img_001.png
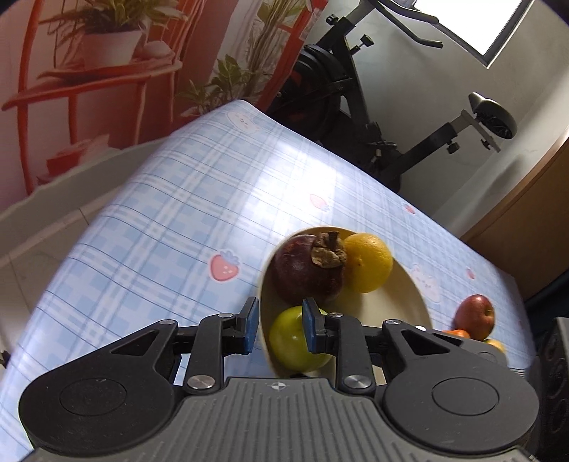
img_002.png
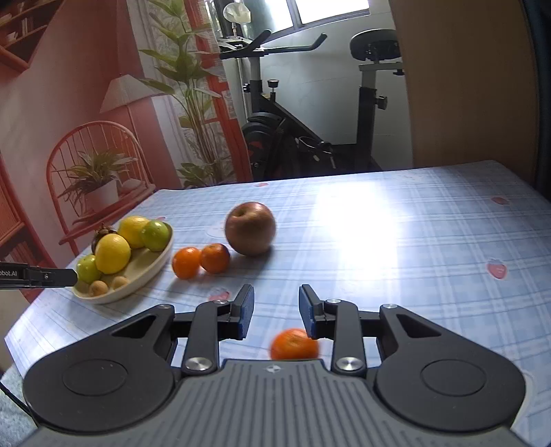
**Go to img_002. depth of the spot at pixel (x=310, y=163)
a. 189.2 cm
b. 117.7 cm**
b. 117.7 cm

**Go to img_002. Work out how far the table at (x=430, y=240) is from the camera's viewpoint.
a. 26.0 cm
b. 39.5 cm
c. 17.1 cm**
a. 26.0 cm

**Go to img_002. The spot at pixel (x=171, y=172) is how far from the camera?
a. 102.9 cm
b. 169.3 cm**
a. 102.9 cm

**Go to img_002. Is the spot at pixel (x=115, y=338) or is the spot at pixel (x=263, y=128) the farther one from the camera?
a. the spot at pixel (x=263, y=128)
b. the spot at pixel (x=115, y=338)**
a. the spot at pixel (x=263, y=128)

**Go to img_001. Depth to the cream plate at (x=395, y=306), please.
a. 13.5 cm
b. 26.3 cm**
b. 26.3 cm

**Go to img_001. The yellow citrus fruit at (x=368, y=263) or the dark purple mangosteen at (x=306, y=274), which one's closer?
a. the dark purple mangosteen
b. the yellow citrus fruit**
a. the dark purple mangosteen

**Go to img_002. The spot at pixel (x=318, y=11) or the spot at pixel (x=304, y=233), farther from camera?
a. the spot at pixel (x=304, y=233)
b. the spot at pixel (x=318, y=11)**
b. the spot at pixel (x=318, y=11)

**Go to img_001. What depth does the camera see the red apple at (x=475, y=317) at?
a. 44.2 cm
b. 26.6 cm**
b. 26.6 cm

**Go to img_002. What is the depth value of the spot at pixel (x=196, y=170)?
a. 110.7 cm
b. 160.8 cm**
a. 110.7 cm

